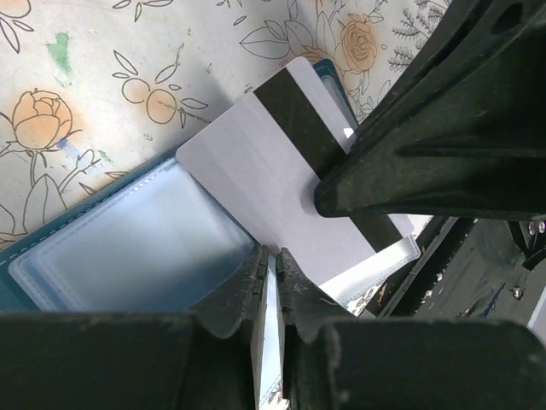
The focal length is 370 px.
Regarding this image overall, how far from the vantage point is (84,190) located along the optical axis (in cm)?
12.2

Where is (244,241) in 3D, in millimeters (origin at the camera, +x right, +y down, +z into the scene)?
(-11, 14, 141)

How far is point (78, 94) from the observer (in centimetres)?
12.0

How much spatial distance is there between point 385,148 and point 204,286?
0.078m

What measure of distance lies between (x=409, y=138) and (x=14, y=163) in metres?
0.123

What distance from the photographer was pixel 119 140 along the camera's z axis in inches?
5.02

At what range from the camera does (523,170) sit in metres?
0.123

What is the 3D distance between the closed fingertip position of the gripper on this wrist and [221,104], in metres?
0.064

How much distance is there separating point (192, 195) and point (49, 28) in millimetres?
69

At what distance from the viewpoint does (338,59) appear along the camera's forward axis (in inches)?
7.29

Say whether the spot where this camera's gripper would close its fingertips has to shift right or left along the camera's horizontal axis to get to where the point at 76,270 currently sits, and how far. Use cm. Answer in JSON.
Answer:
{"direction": "left", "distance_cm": 5.7}

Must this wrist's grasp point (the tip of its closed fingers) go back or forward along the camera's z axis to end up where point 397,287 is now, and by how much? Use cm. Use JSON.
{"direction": "forward", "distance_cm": 7.9}

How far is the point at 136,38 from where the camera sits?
0.429ft

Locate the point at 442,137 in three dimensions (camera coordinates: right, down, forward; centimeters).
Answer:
(5.5, -2.2, 11.9)

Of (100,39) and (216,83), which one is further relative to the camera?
(216,83)

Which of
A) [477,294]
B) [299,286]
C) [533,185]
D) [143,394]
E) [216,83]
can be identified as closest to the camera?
[143,394]

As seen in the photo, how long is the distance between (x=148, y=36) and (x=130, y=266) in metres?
0.083

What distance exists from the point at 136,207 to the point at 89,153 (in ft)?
0.083

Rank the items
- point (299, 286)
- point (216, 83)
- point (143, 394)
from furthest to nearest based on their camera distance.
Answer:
point (216, 83), point (299, 286), point (143, 394)

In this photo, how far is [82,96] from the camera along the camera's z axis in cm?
12.1

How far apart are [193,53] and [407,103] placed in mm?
83

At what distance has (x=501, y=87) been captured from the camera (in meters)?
0.110

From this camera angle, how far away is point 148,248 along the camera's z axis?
0.120m

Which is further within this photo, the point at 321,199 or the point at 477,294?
the point at 477,294

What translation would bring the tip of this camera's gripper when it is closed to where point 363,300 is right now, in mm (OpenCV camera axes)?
(49, 30, 44)

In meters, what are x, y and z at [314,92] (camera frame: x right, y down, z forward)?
(0.015, -0.040, 0.132)

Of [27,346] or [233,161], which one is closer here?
[27,346]
